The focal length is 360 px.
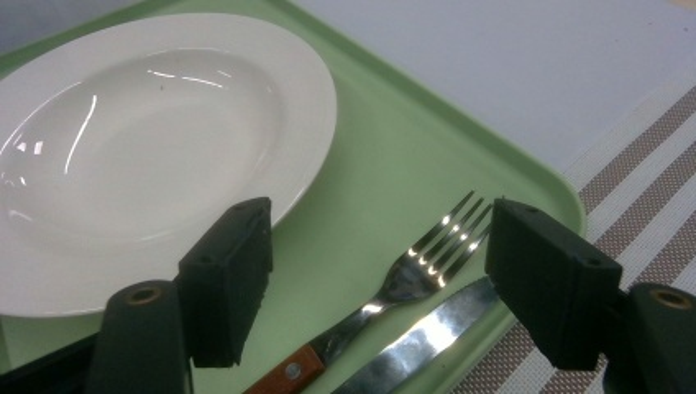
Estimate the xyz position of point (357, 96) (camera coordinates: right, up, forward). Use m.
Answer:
(0.007, 0.069, 0.244)

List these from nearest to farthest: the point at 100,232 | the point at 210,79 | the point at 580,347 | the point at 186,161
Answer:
the point at 580,347, the point at 100,232, the point at 186,161, the point at 210,79

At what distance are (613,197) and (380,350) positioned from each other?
0.486ft

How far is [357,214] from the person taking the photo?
0.627 feet

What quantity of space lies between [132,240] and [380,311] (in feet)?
0.437

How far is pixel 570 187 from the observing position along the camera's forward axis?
7.17 inches

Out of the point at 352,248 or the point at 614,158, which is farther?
the point at 614,158

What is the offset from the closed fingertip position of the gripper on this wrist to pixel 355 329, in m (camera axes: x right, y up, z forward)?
(-0.005, -0.052, 0.044)

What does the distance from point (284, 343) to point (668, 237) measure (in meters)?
0.192

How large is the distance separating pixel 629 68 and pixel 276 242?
26.9 cm

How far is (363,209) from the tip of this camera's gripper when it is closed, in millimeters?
80

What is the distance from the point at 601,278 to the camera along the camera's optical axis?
0.216 ft

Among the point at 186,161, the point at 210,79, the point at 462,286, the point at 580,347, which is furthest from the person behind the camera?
the point at 210,79

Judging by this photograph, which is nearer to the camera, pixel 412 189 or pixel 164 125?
pixel 412 189

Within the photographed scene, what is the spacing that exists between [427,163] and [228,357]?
0.162 meters

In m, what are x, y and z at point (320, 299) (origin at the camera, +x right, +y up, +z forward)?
(-0.012, -0.048, 0.167)

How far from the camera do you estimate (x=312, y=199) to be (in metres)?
0.198

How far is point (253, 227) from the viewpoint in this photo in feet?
0.266

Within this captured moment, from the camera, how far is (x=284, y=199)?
16.0 centimetres

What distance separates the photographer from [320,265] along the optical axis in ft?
0.579

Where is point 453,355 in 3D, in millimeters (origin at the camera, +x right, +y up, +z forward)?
(44, -66, 148)

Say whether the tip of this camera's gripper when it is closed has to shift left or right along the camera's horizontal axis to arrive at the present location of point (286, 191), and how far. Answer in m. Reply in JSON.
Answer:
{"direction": "left", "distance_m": 0.037}

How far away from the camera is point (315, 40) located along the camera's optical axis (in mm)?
286

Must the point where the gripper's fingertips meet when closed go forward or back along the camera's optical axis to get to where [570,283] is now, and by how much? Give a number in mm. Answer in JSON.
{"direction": "back", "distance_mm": 44}

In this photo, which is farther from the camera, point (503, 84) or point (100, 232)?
point (503, 84)

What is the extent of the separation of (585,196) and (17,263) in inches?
10.85

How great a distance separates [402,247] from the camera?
17.8cm
